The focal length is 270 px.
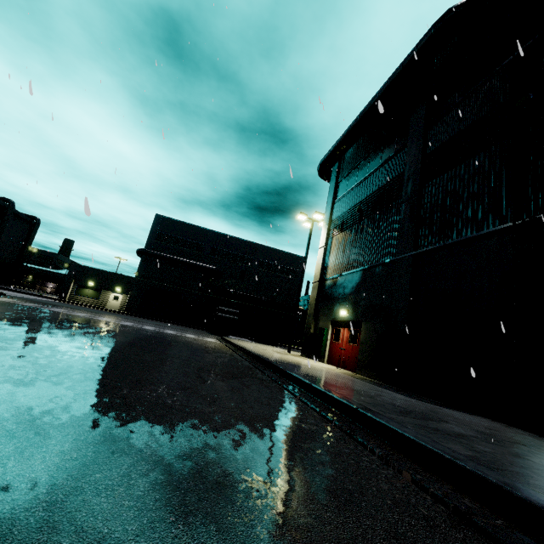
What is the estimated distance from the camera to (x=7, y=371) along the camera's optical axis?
3459 mm

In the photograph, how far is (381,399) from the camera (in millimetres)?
5867

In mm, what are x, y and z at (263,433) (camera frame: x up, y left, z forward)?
(-1882, 104, 3162)

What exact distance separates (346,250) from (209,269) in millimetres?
28437

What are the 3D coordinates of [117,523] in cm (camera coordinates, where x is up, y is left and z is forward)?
(-132, 81, 143)

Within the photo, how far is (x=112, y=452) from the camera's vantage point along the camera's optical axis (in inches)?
82.7

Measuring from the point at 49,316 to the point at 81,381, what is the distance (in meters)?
10.7

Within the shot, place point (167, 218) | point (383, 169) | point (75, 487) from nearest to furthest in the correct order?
point (75, 487)
point (383, 169)
point (167, 218)

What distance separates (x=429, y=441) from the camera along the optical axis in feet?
10.5

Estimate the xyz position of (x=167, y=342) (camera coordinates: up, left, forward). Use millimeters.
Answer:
(-2899, 4253, 11109)

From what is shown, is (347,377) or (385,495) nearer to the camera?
(385,495)

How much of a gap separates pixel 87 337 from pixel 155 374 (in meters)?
4.43

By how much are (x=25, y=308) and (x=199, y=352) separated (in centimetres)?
964

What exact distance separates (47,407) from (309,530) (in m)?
2.63

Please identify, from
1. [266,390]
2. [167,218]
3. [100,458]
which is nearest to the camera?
[100,458]

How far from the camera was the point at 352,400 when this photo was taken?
16.0 ft

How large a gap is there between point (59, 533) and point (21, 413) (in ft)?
5.43

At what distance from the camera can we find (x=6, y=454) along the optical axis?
5.94 feet

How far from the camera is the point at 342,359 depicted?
13.6 meters

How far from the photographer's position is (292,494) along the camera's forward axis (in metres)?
2.04

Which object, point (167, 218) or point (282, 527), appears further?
point (167, 218)

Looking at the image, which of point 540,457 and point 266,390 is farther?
point 266,390

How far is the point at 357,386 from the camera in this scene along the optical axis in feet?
24.4
